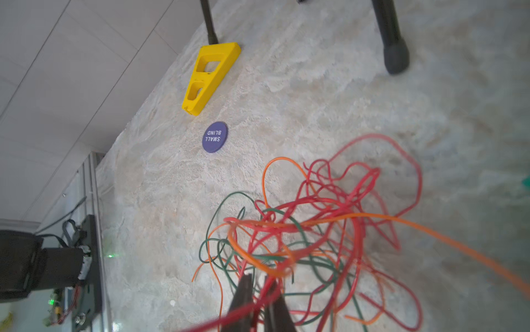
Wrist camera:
Is the arm lined up on the purple disc, give or take 3 centimeters?
no

How far ahead of your fingertips is the purple disc, counting only the way the gripper faces (cm)?
~22.0 centimeters

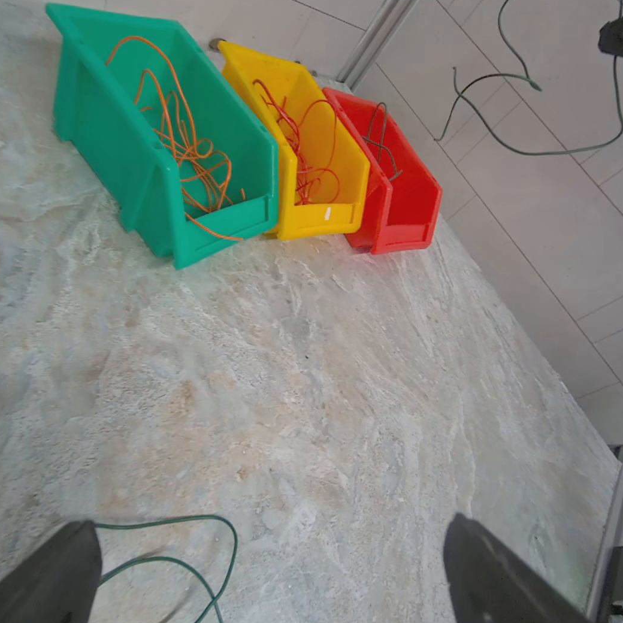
How far ahead of your fingertips is the green bin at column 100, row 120, counting only the way the gripper faces (cm)?
~24.2 centimeters

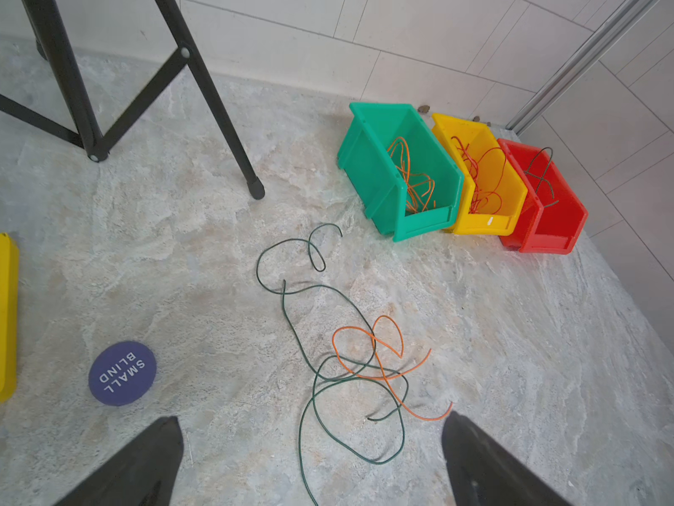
How far ahead of your fingertips is the purple disc, counting only the way the gripper faces (cm)?
~11.0 centimeters

